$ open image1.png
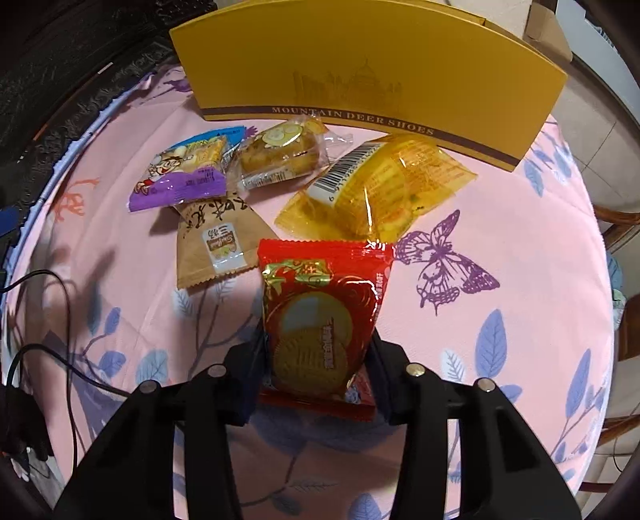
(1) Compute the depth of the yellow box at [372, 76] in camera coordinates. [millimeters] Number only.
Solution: 140
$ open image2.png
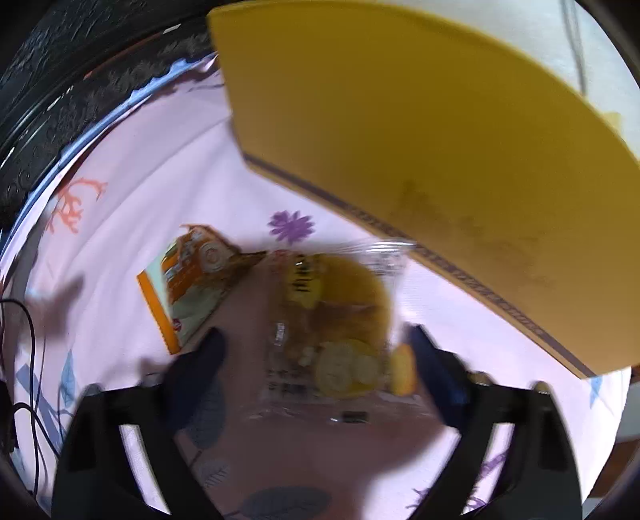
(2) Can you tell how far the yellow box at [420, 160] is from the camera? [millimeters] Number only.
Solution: 82
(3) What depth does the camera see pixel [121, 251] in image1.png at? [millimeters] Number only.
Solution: 159
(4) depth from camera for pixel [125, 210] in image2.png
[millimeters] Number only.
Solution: 148
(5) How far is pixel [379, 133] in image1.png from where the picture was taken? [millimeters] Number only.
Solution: 187
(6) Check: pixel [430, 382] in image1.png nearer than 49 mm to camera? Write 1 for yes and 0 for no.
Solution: 0
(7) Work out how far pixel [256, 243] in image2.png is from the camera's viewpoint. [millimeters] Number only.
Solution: 131
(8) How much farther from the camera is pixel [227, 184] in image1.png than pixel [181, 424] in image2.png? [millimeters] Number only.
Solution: 66
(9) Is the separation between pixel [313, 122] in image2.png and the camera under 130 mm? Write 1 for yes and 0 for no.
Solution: 1
